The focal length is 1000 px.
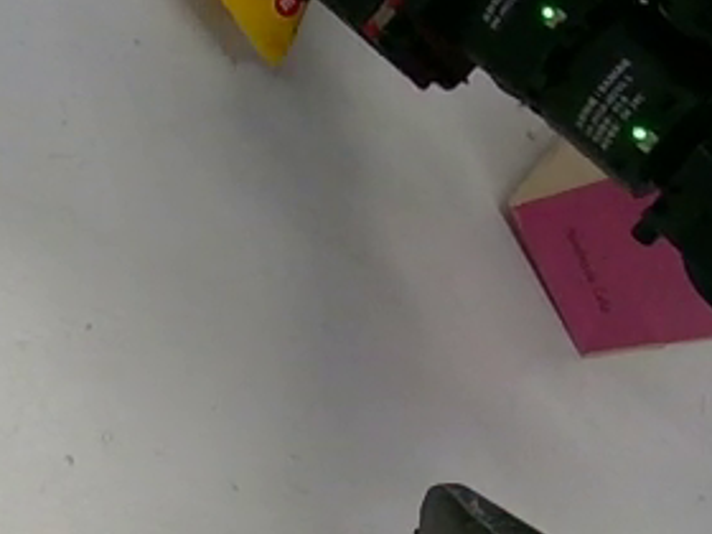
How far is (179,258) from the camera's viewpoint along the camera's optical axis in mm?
433

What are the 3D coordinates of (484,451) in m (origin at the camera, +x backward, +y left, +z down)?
(-0.546, -0.067, 0.099)

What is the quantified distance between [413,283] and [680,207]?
17.6 cm

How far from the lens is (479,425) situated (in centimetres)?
54.8

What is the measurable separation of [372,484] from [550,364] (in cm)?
17.2

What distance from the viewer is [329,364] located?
1.576 feet

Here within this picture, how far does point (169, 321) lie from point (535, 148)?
1.035ft

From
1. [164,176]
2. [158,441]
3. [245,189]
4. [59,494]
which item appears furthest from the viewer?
[245,189]

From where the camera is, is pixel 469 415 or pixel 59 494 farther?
pixel 469 415

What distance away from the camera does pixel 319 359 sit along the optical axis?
47.7 centimetres

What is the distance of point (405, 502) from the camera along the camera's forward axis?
1.619ft

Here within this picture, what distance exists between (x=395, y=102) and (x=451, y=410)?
17.0cm

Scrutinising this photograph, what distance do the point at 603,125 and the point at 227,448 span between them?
19.6 centimetres

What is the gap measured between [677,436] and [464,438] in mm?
218

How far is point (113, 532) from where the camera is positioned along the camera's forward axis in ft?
1.22

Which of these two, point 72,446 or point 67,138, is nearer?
point 72,446

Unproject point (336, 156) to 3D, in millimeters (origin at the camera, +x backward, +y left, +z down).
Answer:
(-525, 11, -55)

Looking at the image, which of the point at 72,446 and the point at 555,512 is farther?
the point at 555,512

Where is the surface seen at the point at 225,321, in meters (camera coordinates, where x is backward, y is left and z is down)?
(-0.442, 0.058, 0.024)

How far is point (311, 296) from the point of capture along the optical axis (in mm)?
484

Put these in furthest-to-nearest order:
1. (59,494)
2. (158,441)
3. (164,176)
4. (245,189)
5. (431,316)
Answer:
1. (431,316)
2. (245,189)
3. (164,176)
4. (158,441)
5. (59,494)

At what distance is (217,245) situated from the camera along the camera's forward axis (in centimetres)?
45.1

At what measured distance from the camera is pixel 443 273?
1.839 feet
